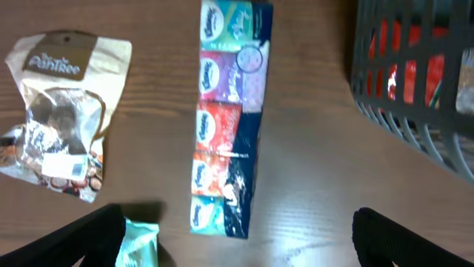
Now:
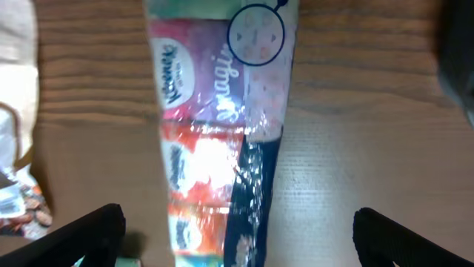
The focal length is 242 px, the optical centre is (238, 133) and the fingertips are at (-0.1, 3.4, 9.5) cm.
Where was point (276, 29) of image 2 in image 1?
[258, 56]
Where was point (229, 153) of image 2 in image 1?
[233, 118]
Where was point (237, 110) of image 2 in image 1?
[238, 95]
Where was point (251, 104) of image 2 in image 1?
[246, 92]
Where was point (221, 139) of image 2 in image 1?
[229, 110]
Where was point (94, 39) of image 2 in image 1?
[161, 65]
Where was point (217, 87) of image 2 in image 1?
[230, 82]
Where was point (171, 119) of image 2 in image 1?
[204, 99]
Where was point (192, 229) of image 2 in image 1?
[207, 170]
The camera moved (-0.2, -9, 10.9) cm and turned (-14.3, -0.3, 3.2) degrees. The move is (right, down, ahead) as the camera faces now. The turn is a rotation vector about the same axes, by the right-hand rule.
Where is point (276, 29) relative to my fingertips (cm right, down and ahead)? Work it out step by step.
Match in image 1: (258, 56)
Lens distortion: small
Corrected for the turn = (258, 56) rotated by (14.3, 0.3, -3.2) degrees = (255, -19)
Shift in y = -19 - 29 = -48 px
Pixels from centre = -19 - 133 = -152 px
Depth = (focal length * move down - pixels from centre * move ahead) / shift = (242 * (-9) - (-152) * 10.9) / (-48) = (-2178 - (-1656.8)) / (-48) = -521.2 / (-48) = 10.9 cm
Right of the camera = (x - centre x) * depth / focal length = (276 - 238) * 10.9 / 242 = 1.7 cm
Down from the camera = (y - centre y) * depth / focal length = (29 - 133) * 10.9 / 242 = -4.7 cm
Offset = (right, down, depth) - fingertips = (1.7, -4.7, 10.9) - (-0.1, 3.4, 9.5) = (1.8, -8.1, 1.4) cm
Between the fingers? no
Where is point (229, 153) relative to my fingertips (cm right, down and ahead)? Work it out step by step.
Match in image 1: (233, 118)
Lens distortion: small
Corrected for the turn = (233, 118) rotated by (14.3, 0.3, -3.2) degrees = (231, 55)
Shift in y = 55 - 153 = -98 px
Pixels from centre = 55 - 133 = -78 px
Depth = (focal length * move down - pixels from centre * move ahead) / shift = (242 * (-9) - (-78) * 10.9) / (-98) = (-2178 - (-850.2)) / (-98) = -1327.8 / (-98) = 13.5 cm
Right of the camera = (x - centre x) * depth / focal length = (229 - 238) * 13.5 / 242 = -0.5 cm
Down from the camera = (y - centre y) * depth / focal length = (153 - 133) * 13.5 / 242 = 1.1 cm
Offset = (right, down, depth) - fingertips = (-0.5, 1.1, 13.5) - (-0.1, 3.4, 9.5) = (-0.4, -2.3, 4.0) cm
Between the fingers? no
